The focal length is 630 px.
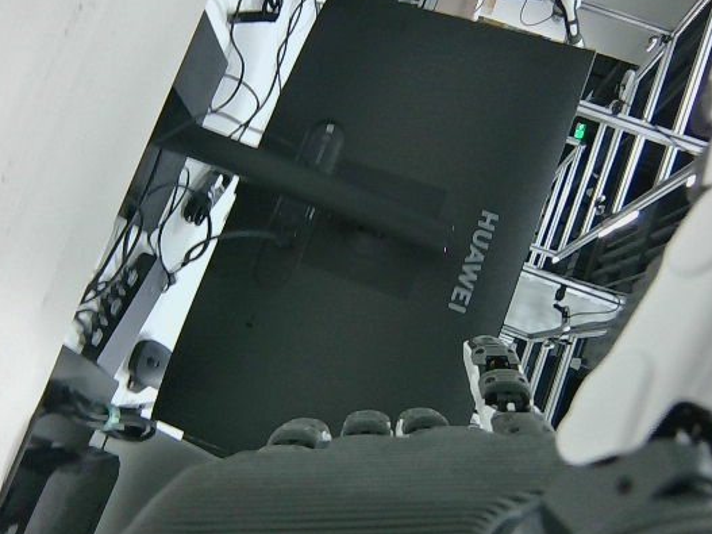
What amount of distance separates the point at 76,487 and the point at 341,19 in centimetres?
60.0

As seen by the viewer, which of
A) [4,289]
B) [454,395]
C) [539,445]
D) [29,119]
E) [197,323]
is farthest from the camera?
[197,323]

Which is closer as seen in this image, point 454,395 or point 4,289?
point 4,289

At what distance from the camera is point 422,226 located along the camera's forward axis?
22.64 inches

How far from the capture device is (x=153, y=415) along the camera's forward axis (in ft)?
2.202

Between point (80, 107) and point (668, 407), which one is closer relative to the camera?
point (668, 407)

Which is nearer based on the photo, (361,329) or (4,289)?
(4,289)

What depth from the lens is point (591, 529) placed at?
2.66 inches

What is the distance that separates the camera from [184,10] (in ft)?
1.618

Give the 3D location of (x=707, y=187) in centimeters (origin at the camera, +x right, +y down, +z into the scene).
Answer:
(4.7, -1.1, 8.2)

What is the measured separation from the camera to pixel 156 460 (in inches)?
30.82

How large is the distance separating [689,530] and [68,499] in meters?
0.718

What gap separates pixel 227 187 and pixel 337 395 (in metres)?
0.391

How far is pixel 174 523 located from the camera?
8.4 cm

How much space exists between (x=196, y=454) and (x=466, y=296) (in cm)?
39.5

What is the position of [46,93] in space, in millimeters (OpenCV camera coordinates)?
(-182, -102, 376)

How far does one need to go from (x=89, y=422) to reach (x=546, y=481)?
59.7 cm

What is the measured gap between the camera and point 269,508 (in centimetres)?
8.4

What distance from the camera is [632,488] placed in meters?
0.069

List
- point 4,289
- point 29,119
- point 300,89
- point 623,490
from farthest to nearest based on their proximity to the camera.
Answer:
1. point 300,89
2. point 4,289
3. point 29,119
4. point 623,490

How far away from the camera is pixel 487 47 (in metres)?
0.700

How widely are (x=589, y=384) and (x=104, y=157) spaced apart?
44.3 cm

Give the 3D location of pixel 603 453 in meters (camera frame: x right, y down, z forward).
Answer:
(0.030, 0.022, 0.074)
